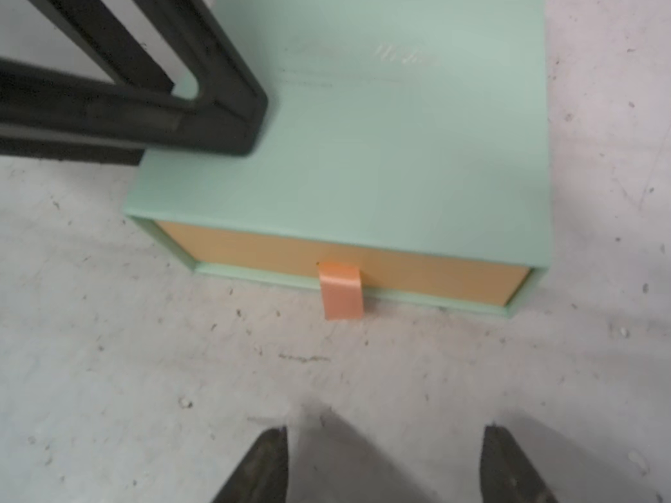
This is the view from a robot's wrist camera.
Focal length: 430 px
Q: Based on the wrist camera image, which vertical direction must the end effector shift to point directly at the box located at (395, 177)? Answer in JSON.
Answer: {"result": "up"}
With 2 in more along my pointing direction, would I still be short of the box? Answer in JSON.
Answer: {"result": false}
